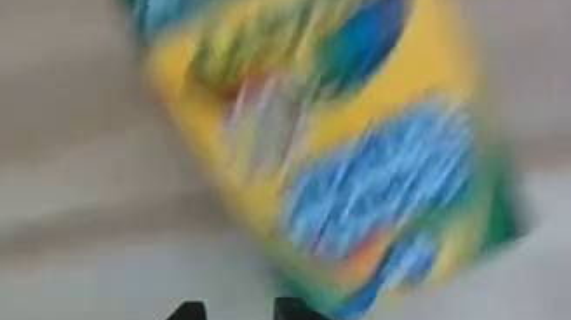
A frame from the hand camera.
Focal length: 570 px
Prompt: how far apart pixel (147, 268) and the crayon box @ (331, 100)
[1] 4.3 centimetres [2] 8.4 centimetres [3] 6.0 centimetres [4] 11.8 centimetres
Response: 2

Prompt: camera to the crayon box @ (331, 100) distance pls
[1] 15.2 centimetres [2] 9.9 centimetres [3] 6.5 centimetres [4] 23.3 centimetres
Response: 1

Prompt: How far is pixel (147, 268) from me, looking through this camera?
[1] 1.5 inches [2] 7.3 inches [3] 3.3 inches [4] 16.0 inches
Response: 2

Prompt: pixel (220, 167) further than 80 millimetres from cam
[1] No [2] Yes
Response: 2

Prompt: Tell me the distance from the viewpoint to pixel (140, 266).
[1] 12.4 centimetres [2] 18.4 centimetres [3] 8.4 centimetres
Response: 2

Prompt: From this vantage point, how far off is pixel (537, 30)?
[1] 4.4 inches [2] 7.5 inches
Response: 2

